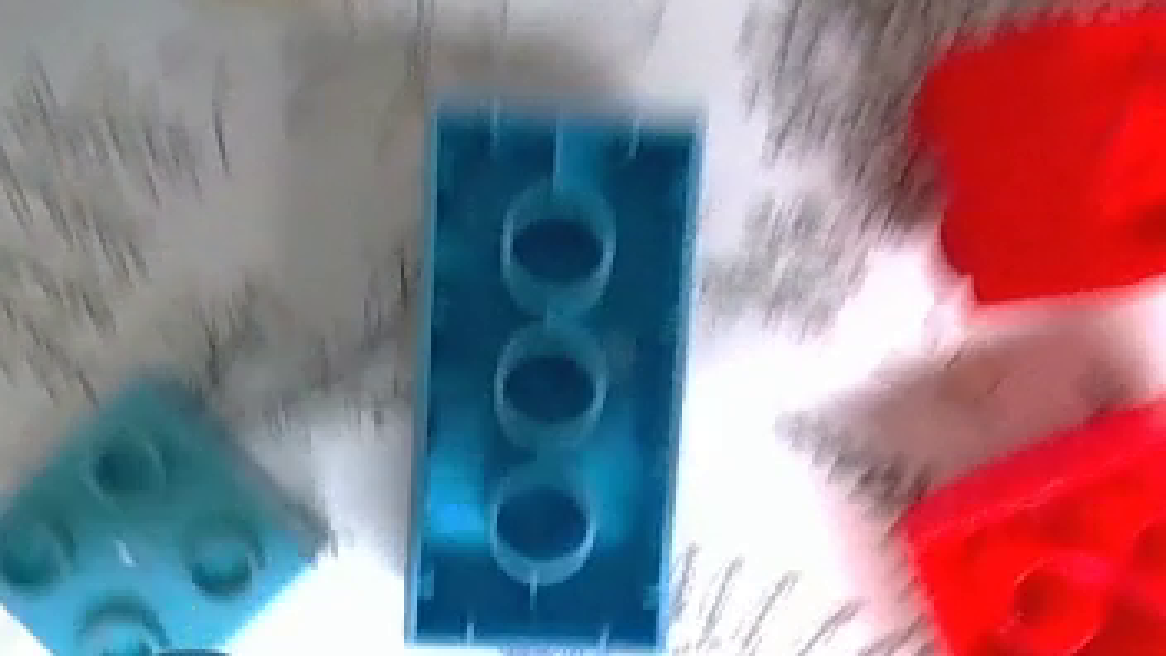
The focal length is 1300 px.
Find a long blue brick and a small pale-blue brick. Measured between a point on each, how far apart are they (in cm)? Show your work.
Long blue brick: pixel (554, 372), depth ≈ 15.3 cm
Small pale-blue brick: pixel (147, 554), depth ≈ 15.5 cm
Offset across the image ≈ 5.3 cm
Depth offset = 15.5 - 15.3 = 0.2 cm
Total distance = sqrt(offset across the image^2 + depth offset^2) = sqrt(5.3^2 + 0.2^2) = 5.3 cm
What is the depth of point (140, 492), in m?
0.15
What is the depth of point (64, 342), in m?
0.17
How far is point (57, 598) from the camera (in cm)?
15.5
